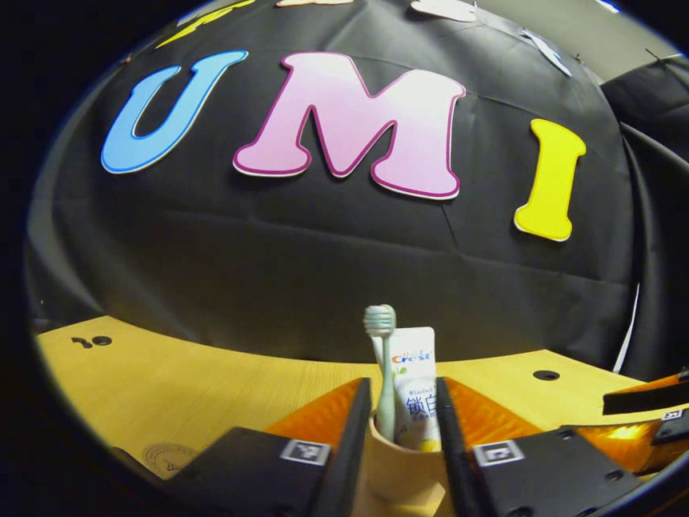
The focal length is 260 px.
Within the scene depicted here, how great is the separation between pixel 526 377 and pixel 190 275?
2.065 ft

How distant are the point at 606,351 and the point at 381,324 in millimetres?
825

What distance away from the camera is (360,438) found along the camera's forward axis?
0.264 ft

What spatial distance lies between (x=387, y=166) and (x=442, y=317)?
30.4 centimetres

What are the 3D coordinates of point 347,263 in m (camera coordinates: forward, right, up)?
(0.399, 0.005, -0.009)

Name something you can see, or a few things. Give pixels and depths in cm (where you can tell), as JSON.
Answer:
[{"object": "white toothpaste tube", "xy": [416, 394], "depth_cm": 13.0}, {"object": "beige cup", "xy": [406, 474]}, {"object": "round coaster", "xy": [165, 455]}, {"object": "wooden desktop", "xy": [214, 390], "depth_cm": 26.9}, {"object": "pale green toothbrush", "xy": [381, 326], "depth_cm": 15.1}]

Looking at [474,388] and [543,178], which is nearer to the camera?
[474,388]

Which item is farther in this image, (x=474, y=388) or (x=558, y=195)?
(x=558, y=195)

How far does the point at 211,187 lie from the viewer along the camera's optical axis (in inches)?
14.28

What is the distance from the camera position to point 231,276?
0.389 metres

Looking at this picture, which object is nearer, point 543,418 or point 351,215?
point 543,418

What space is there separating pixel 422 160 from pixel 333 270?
249mm

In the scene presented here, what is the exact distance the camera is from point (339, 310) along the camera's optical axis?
0.412 meters

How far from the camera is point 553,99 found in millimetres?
362

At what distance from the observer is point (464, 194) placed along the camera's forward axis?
38.7 cm

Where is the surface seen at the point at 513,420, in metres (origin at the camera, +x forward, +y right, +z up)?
(0.069, 0.065, -0.078)

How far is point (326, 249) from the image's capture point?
39.3 cm

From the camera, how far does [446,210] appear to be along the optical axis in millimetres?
390
